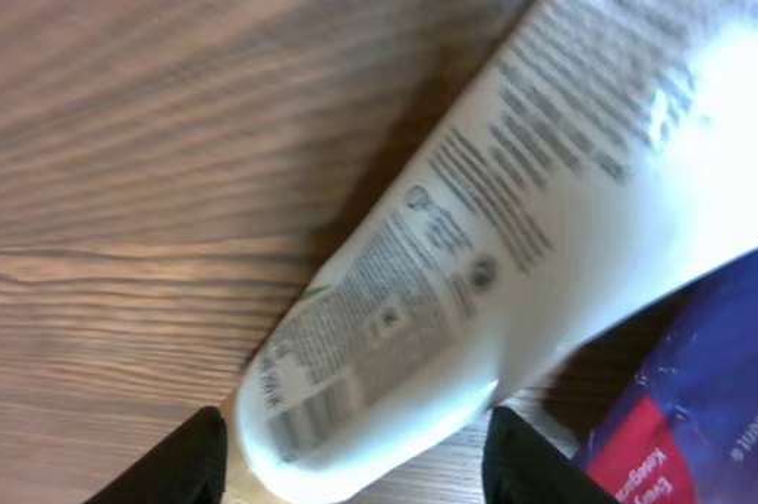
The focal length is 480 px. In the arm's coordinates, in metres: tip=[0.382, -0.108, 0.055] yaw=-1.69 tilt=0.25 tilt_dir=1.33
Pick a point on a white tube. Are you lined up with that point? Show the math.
White tube: pixel (607, 170)
Where the gripper would land: (358, 390)
Gap right in the picture ≈ 0.042 m
Gap up in the picture ≈ 0.051 m
Picture right, in the arm's axes = (cos(yaw), sin(yaw)) = (cos(-1.69), sin(-1.69)) = (-0.119, -0.993)
Picture up, in the arm's axes = (-sin(yaw), cos(yaw)) = (0.993, -0.119)
Move = gap right · picture right + gap up · picture up = 0.042 · (-0.119, -0.993) + 0.051 · (0.993, -0.119) = (0.046, -0.048) m
New position = tip + move = (0.382, -0.108) + (0.046, -0.048) = (0.428, -0.156) m
Length of the move = √(0.046² + (-0.048)²) = 0.066 m
Lined up (within 0.02 m)? 0.066 ≥ 0.02, so no
